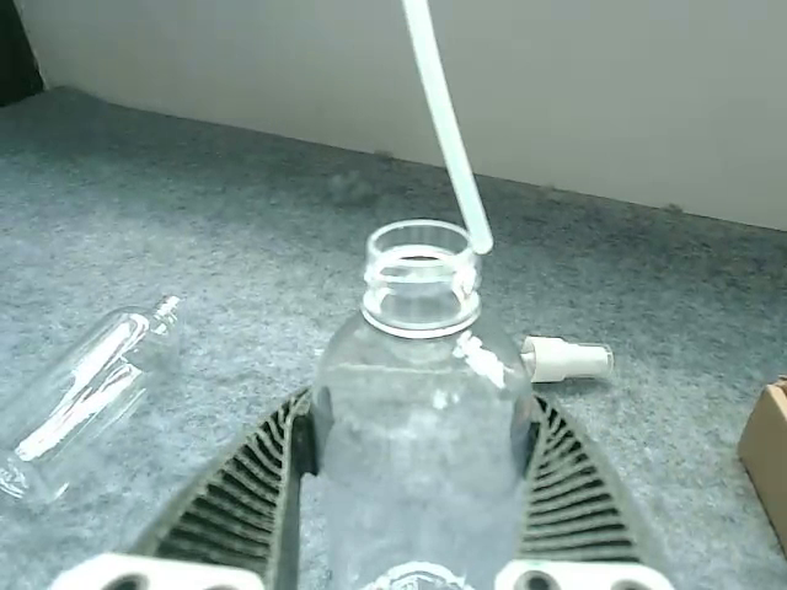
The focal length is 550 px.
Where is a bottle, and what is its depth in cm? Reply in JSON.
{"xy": [422, 400], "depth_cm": 9.8}
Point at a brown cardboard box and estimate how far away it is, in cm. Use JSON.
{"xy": [764, 439], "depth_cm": 22.6}
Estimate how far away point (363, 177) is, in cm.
47.6
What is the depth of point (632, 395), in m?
0.277
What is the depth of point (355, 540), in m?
0.116
